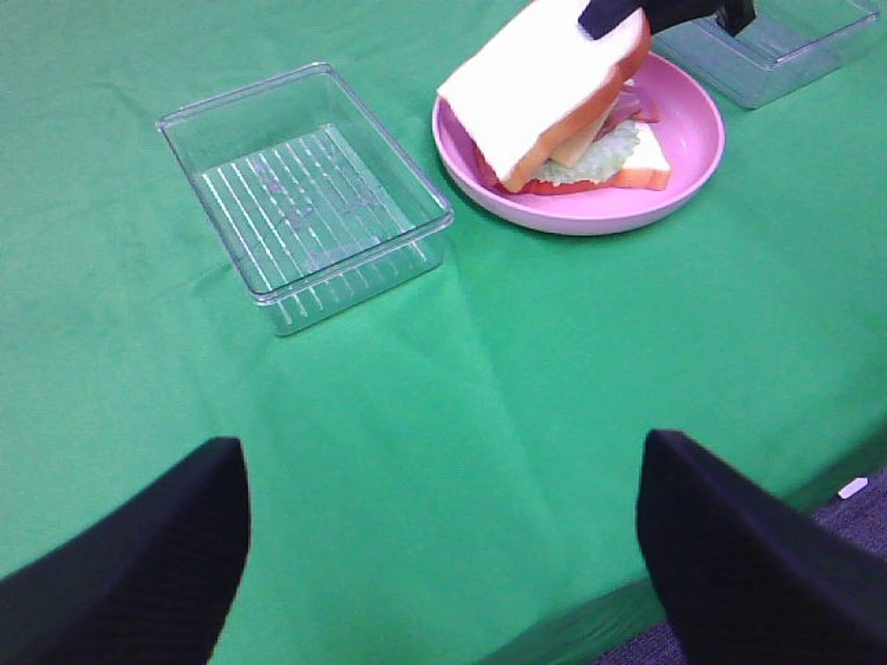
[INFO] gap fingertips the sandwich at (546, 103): 363 mm.
